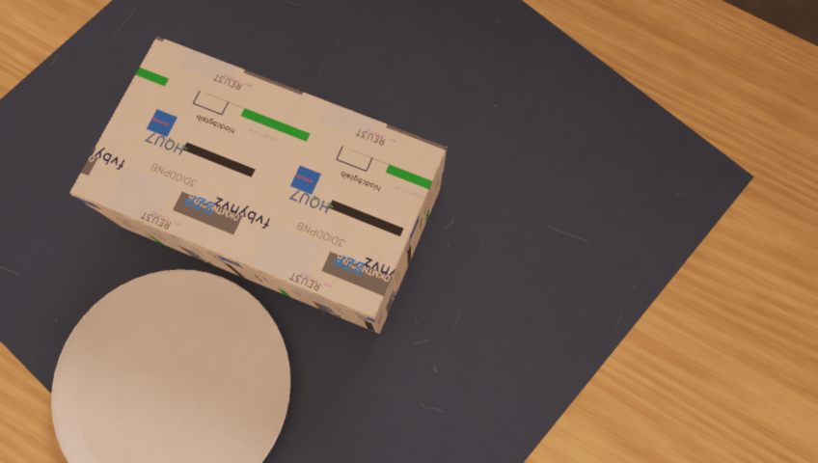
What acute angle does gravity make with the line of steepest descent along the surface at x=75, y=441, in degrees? 65°
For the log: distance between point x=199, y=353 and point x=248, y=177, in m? 0.132 m
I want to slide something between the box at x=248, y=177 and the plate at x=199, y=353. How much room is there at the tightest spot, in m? 0.006 m
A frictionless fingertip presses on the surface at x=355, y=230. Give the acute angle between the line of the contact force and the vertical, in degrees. 0°
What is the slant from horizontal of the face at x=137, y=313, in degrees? 0°
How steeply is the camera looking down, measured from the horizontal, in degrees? 75°
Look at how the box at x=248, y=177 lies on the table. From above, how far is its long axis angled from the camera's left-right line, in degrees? 22°
